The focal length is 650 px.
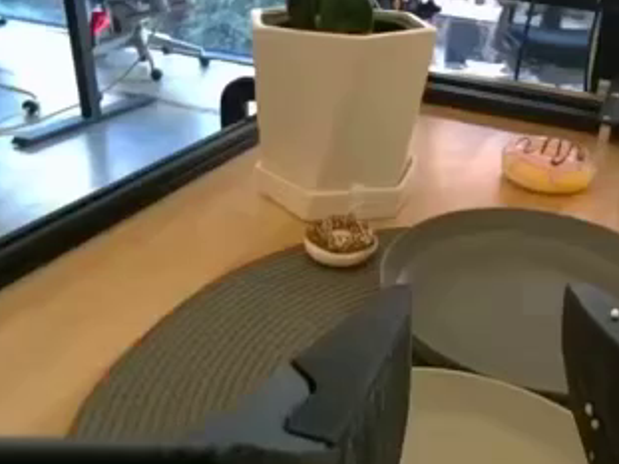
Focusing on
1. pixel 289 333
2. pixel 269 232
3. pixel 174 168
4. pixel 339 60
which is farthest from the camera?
pixel 174 168

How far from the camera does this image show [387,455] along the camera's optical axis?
0.255 ft

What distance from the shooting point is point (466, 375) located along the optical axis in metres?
0.29

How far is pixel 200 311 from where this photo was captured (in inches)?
15.05

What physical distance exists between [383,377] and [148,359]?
0.957 feet

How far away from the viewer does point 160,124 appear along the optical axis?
10.132 ft

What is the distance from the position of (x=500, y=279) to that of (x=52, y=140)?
2.78 metres

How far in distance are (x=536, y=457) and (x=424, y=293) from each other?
0.451 ft

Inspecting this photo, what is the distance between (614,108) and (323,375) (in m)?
0.70

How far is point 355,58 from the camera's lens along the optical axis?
42.3cm

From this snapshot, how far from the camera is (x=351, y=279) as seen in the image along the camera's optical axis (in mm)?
412

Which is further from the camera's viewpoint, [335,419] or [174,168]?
[174,168]

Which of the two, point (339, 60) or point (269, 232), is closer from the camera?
point (339, 60)

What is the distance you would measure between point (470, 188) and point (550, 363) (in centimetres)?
23.7

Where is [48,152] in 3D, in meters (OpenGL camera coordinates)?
(-1.013, 0.322, -2.781)

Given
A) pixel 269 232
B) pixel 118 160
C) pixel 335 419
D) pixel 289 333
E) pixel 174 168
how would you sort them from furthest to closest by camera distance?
pixel 118 160 > pixel 174 168 > pixel 269 232 > pixel 289 333 > pixel 335 419

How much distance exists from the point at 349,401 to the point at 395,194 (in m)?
0.43

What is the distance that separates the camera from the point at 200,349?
0.35m

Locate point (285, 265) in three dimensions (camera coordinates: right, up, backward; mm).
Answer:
(-13, -21, -427)

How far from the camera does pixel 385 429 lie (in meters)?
0.08

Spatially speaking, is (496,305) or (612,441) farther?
(496,305)

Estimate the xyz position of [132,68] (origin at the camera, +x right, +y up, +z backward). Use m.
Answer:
(-0.956, 0.909, -3.773)

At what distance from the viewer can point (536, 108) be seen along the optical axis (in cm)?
69.9
